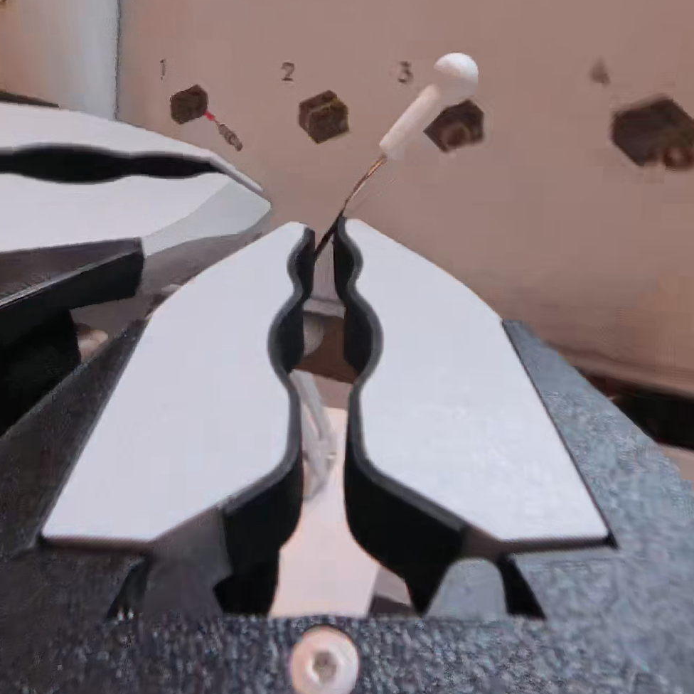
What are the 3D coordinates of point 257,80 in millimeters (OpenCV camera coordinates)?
(-25, -78, 154)

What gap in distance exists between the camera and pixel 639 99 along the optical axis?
121 mm

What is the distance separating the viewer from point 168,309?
0.097 metres

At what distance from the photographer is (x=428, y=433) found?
0.079 m

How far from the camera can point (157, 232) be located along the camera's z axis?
0.121 m

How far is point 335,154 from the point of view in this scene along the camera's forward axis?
14.9 cm

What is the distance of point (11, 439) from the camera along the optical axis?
0.076 m

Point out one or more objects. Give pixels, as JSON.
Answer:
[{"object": "thin dark wire", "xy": [351, 195]}, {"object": "white cable", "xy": [318, 421]}]

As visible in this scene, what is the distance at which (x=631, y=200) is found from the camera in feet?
0.415

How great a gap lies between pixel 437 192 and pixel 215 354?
0.080 meters

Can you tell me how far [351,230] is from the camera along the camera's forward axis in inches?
4.81

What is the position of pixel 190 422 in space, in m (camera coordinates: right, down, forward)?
(-0.021, 0.009, 0.079)
